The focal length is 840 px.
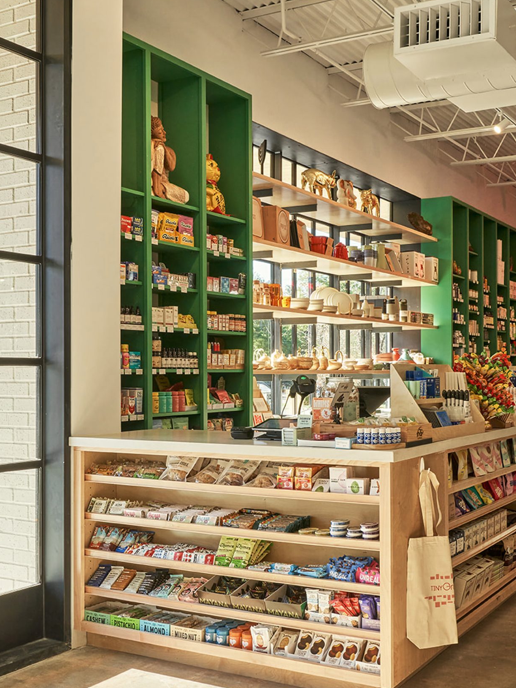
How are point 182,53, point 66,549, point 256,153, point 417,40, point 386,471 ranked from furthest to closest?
point 256,153 → point 182,53 → point 417,40 → point 66,549 → point 386,471

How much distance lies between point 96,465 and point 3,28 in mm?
2460

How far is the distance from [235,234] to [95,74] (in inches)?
88.3

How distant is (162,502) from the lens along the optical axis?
4.88m

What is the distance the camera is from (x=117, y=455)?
16.3 ft

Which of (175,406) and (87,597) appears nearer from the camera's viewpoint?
(87,597)

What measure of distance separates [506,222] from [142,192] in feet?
34.1

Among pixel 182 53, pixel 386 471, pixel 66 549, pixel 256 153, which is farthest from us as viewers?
pixel 256 153

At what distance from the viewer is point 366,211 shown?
9.44 m

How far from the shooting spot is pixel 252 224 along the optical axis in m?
7.08

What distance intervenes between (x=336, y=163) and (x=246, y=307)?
3201mm

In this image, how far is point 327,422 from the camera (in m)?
4.27

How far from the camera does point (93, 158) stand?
4953mm

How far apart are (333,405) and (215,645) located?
137 centimetres

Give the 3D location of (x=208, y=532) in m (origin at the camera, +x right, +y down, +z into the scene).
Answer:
(-0.26, 0.99, 4.37)

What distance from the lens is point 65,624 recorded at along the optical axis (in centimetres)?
465

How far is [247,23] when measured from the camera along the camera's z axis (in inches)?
314

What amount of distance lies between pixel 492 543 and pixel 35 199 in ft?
11.3

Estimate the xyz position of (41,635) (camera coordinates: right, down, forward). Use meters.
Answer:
(-1.20, 1.62, 4.67)

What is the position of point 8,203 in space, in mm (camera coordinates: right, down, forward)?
(-1353, -760, 4591)

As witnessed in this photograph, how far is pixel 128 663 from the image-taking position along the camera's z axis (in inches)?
174

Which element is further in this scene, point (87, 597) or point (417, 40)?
point (417, 40)

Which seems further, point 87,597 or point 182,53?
point 182,53
